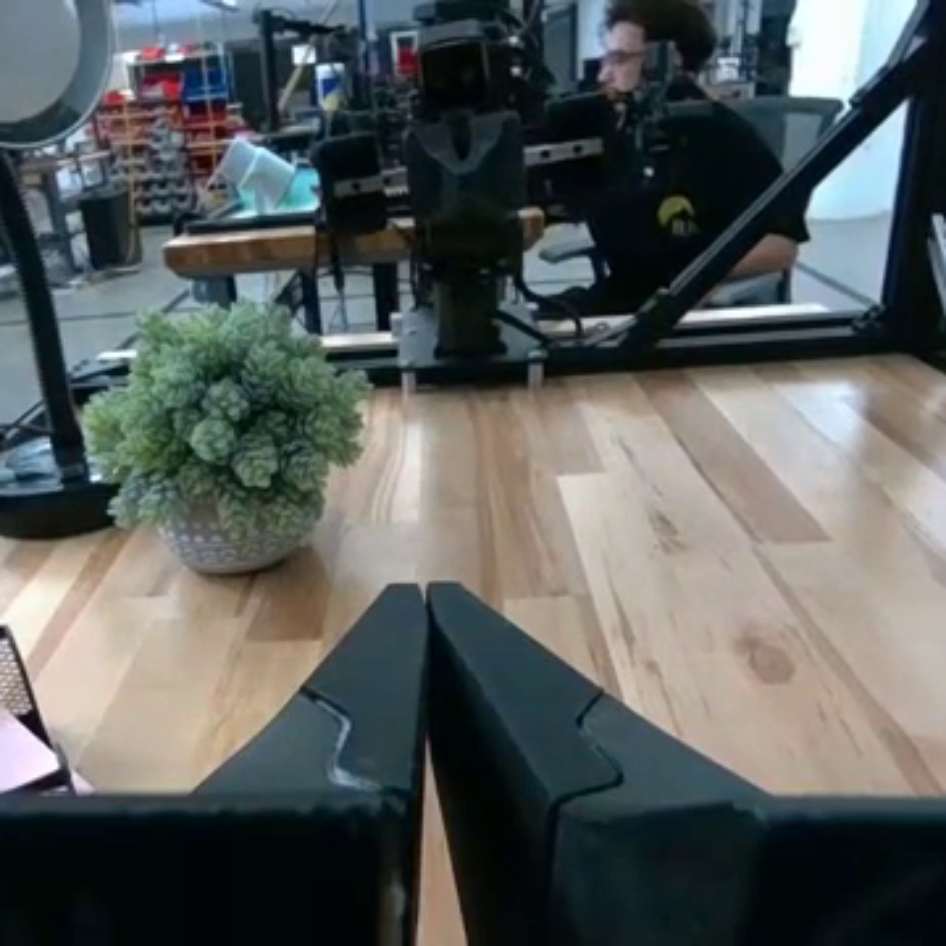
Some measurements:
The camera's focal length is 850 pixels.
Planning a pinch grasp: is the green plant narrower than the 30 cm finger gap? yep
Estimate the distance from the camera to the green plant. approximately 39.7 cm
